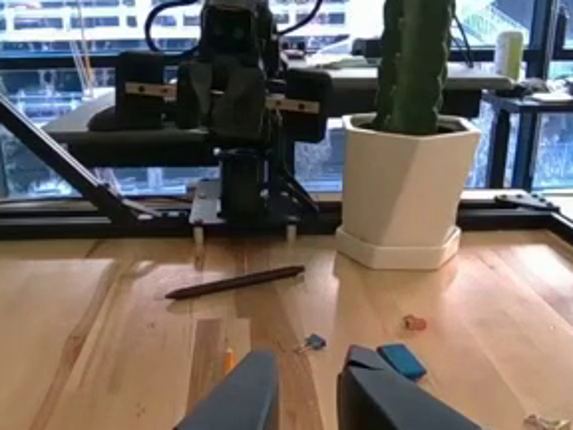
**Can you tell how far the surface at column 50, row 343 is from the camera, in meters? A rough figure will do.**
Roughly 0.50m.

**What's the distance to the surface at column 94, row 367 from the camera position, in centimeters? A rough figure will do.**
That's 47cm.

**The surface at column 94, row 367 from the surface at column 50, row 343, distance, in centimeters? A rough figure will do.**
About 6cm apart.

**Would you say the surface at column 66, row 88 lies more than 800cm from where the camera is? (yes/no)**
No

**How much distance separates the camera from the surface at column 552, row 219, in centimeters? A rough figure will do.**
Looks like 81cm.

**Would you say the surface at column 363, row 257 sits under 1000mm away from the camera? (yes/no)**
Yes

